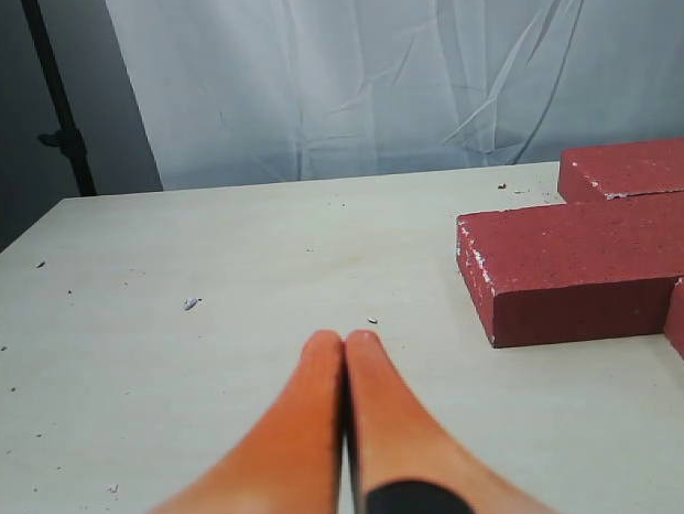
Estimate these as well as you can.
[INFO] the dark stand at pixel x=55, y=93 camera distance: 71.5 cm
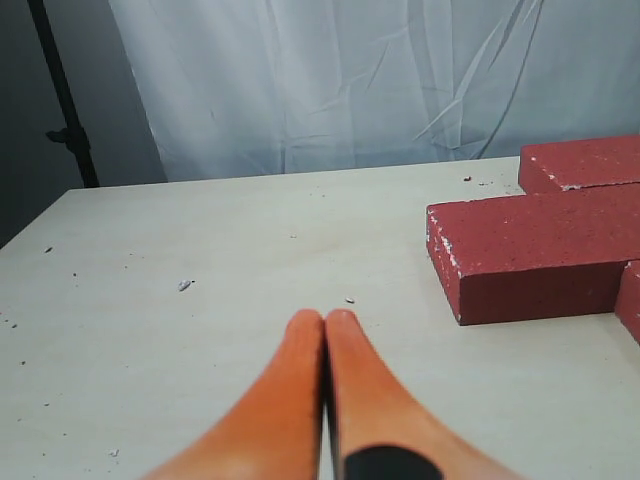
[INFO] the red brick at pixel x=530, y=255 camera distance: 38.8 cm
